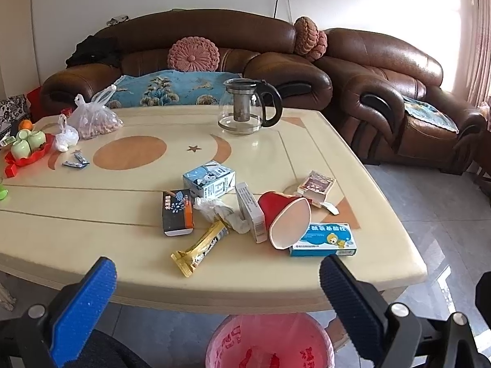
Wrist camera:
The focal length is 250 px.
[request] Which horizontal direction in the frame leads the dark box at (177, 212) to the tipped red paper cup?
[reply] right
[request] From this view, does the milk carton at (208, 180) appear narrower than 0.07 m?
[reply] no
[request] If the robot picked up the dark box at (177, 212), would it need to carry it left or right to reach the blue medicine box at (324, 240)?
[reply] right
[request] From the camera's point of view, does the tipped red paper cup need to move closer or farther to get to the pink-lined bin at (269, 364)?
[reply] farther
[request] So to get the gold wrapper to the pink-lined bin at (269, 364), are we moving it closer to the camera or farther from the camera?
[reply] farther
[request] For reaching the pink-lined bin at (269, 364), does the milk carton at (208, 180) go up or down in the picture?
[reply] down
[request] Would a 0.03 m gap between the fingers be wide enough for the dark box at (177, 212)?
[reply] no
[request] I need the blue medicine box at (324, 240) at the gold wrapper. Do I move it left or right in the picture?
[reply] left
